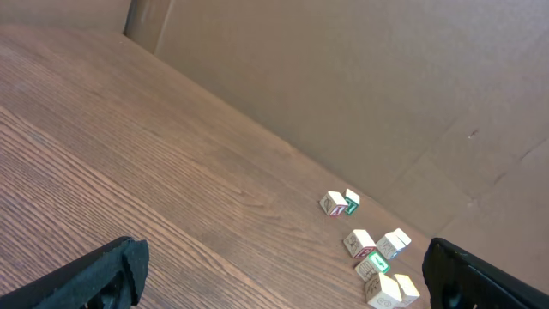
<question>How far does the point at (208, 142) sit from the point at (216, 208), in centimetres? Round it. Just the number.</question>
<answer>15</answer>
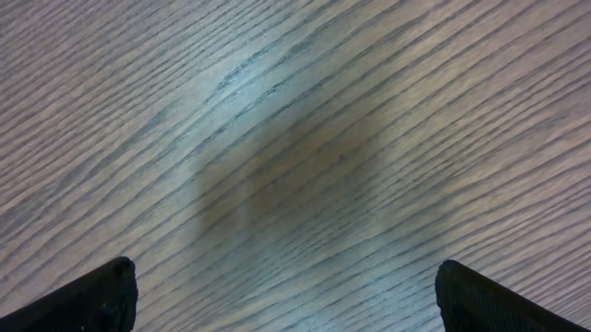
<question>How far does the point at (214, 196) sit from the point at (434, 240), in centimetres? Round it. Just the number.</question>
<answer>13</answer>
